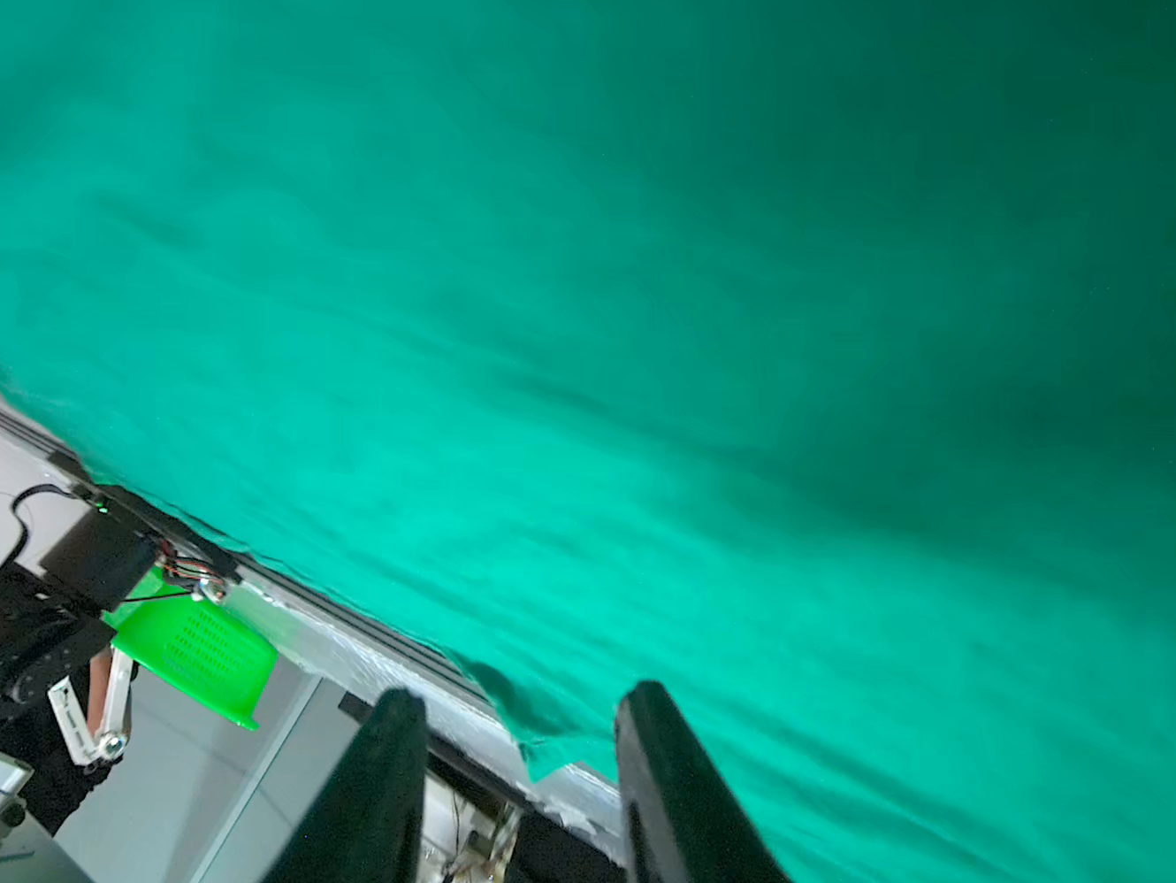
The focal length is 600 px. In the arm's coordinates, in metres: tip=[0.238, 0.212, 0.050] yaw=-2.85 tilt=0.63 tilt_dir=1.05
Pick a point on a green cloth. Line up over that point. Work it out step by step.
Green cloth: pixel (709, 260)
Going straight down, the gripper lands at: (605, 535)
Offset right in the image ≈ 0.004 m
Offset up in the image ≈ 0.067 m
Image right, in the arm's axes = (cos(yaw), sin(yaw)) = (cos(-2.85), sin(-2.85)) = (-0.958, -0.287)
Image up, in the arm's axes = (-sin(yaw), cos(yaw)) = (0.287, -0.958)
Move = offset right * image right + offset up * image up = 0.004 * (-0.958, -0.287) + 0.067 * (0.287, -0.958) = (0.015, -0.065) m
New position = tip + move = (0.238, 0.212) + (0.015, -0.065) = (0.253, 0.147) m
Length of the move = sqrt(0.015^2 + (-0.065)^2) = 0.067 m
Already lined up (within 0.02 m)? 0.067 >= 0.02, so no
